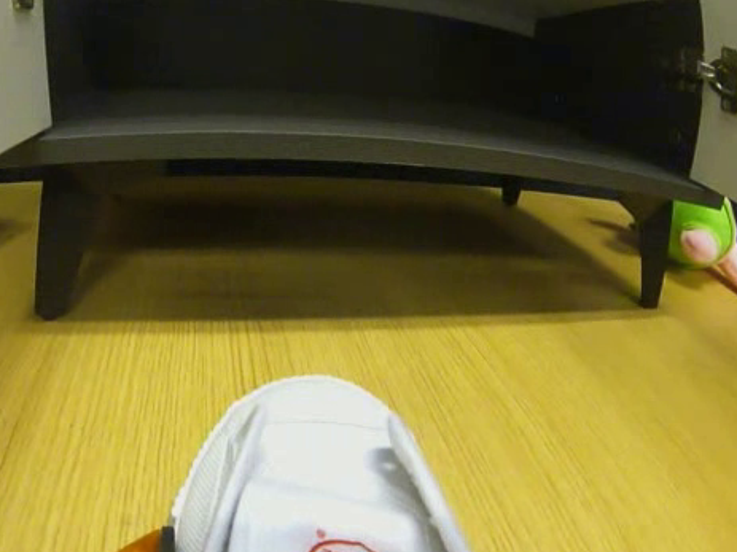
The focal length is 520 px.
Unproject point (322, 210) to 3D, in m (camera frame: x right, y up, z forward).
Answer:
(-0.040, 0.068, 0.463)

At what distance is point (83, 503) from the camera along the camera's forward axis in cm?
14.9

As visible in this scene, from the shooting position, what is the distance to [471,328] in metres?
0.314

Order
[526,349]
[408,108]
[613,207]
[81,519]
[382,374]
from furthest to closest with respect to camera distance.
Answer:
[613,207], [408,108], [526,349], [382,374], [81,519]

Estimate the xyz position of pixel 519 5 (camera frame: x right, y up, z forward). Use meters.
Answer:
(0.182, 0.310, 0.443)

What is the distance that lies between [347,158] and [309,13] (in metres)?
0.285

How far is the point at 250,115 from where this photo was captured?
255 millimetres

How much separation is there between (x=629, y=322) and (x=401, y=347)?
20.1cm

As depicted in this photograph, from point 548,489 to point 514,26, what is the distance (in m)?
0.496

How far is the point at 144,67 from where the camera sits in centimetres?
39.4

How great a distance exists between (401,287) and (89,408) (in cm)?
22.1

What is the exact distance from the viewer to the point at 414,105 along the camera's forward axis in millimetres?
391

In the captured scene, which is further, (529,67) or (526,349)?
(529,67)

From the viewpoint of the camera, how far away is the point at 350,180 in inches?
22.27

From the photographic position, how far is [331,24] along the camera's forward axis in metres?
0.425

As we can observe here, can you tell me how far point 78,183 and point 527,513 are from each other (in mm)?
274

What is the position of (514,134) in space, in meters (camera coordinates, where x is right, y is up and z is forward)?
(0.105, 0.107, 0.325)

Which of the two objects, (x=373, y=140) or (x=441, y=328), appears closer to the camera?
(x=373, y=140)

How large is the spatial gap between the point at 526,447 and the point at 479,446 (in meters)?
0.025

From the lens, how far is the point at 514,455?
21.8 centimetres

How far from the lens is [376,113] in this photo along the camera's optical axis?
309 millimetres

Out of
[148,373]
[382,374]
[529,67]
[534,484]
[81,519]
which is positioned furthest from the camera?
[529,67]

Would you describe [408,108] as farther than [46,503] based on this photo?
Yes
